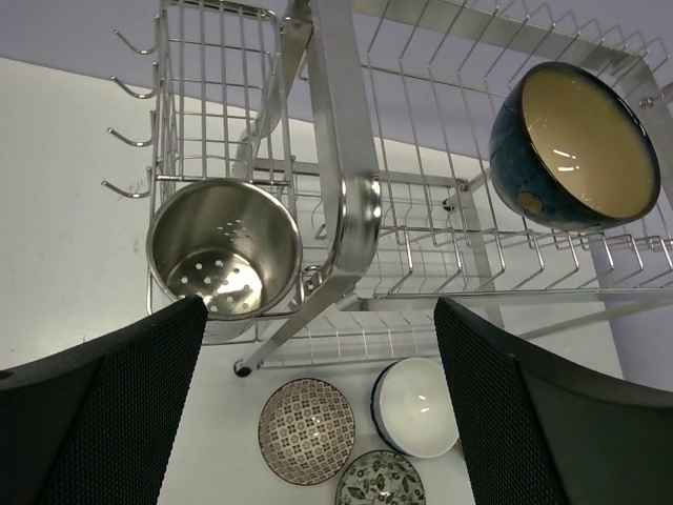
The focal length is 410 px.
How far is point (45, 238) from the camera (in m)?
0.512
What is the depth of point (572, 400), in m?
0.062
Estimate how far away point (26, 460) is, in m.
0.065
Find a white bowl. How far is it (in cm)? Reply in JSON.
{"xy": [412, 409], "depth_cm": 55.8}
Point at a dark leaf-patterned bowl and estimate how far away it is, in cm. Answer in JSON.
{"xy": [380, 478], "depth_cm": 53.1}
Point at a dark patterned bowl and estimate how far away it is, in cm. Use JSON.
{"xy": [575, 165], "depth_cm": 30.6}
